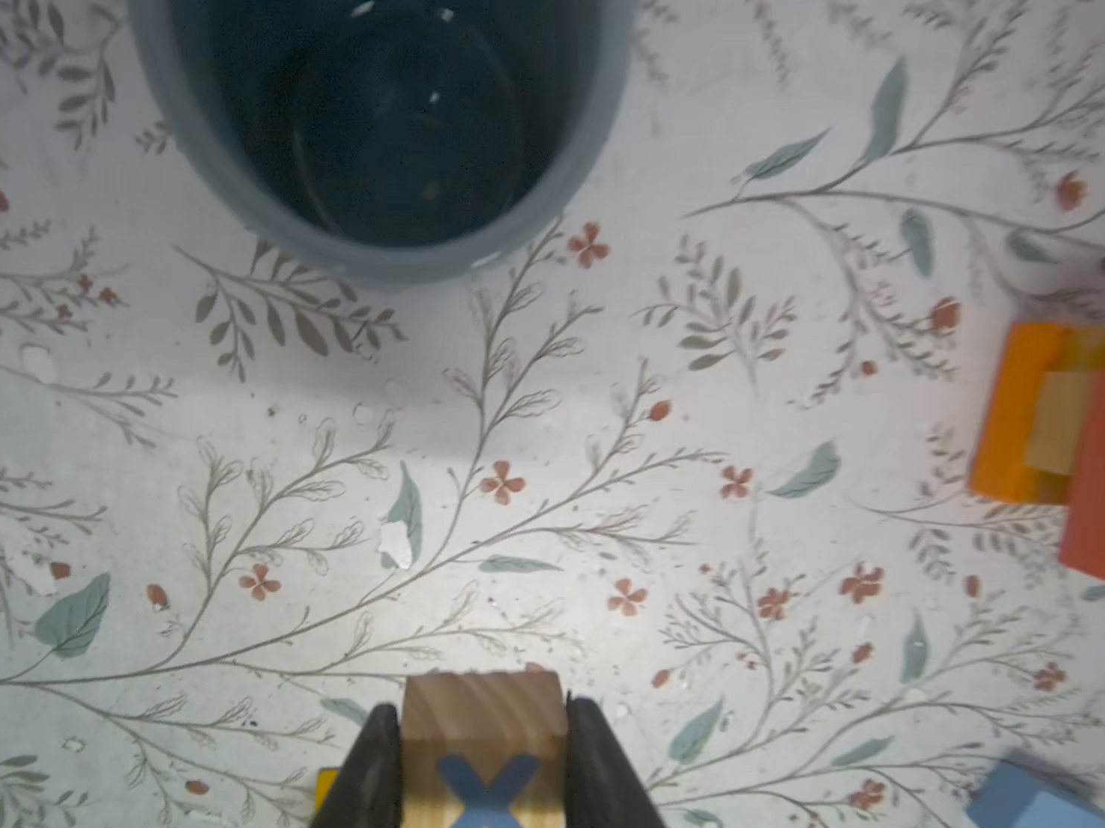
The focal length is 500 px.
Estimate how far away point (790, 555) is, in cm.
18.8
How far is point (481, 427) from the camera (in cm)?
16.6
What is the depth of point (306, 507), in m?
0.166
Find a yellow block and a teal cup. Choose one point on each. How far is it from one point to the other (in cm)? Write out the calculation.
Yellow block: pixel (1066, 387), depth ≈ 16.1 cm
Teal cup: pixel (393, 132), depth ≈ 14.1 cm
Gap in the image plane ≈ 22.0 cm
Depth gap = 16.1 − 14.1 = 2.0 cm
Distance = √(gap in the image plane² + depth gap²) = √(22.0² + 2.0²) = 22.1 cm
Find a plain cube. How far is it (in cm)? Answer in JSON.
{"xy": [1036, 820], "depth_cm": 21.0}
